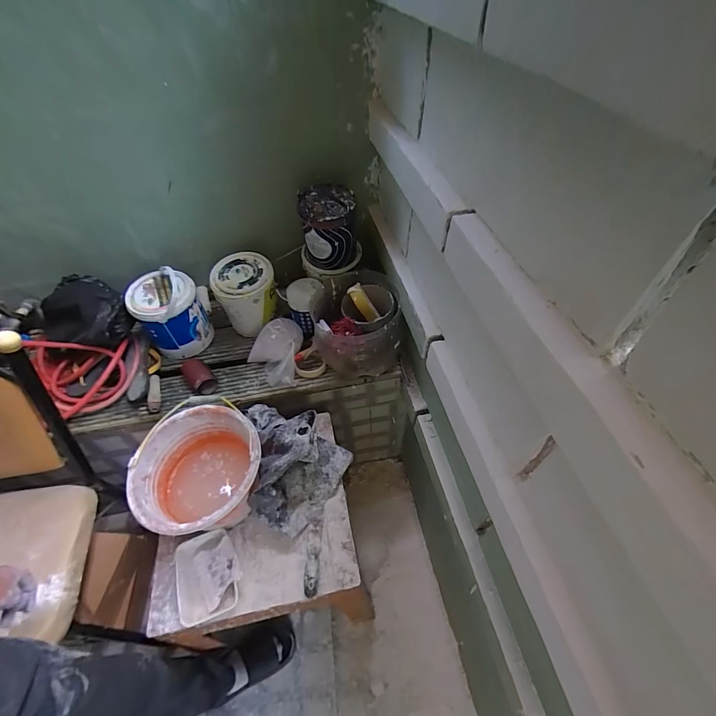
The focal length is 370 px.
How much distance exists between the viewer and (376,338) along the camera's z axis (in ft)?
2.924

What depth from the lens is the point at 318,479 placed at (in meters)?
0.910

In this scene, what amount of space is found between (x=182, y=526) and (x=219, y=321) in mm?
657

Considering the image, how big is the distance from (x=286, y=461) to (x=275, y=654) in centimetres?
64.8

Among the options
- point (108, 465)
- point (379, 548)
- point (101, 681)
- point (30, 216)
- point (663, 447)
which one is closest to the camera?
point (663, 447)

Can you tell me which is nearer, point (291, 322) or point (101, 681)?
point (101, 681)

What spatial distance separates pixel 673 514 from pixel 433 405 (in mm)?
664

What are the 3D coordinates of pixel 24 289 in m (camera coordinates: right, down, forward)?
(-0.955, -0.195, 1.060)

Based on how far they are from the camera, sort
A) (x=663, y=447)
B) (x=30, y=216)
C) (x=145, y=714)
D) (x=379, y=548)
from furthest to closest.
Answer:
1. (x=379, y=548)
2. (x=30, y=216)
3. (x=145, y=714)
4. (x=663, y=447)

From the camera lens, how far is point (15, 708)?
0.450 metres

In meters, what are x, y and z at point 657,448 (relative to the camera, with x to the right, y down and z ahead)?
(0.250, 0.076, 0.310)

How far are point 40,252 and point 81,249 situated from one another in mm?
94

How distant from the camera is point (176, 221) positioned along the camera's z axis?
3.765 ft

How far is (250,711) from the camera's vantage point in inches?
38.85

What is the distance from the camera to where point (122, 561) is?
3.412 feet

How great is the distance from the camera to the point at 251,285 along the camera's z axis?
99.4cm

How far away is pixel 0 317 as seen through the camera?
101.8 cm

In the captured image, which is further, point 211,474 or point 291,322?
point 291,322

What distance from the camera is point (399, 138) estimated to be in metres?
0.730

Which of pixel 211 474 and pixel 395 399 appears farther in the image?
pixel 395 399

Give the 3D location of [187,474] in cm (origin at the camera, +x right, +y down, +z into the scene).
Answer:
(-40.6, 27.7, 88.3)

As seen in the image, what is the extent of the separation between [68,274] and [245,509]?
0.820 metres

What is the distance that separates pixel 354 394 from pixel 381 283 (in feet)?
1.062
